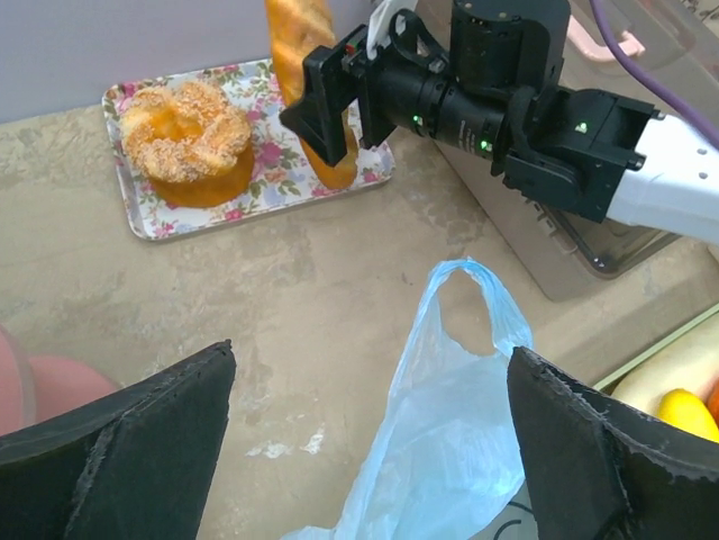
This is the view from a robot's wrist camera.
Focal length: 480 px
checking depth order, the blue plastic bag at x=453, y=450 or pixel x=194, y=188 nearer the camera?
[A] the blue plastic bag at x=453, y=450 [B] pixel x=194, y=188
[A]
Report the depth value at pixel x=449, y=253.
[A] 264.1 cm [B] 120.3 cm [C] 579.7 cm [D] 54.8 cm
[D]
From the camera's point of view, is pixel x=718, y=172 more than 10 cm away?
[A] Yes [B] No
[A]
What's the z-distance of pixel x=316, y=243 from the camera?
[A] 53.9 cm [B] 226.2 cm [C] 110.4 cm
[A]
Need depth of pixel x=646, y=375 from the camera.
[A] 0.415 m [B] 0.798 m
[A]
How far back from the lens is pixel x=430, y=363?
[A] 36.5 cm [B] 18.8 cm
[A]
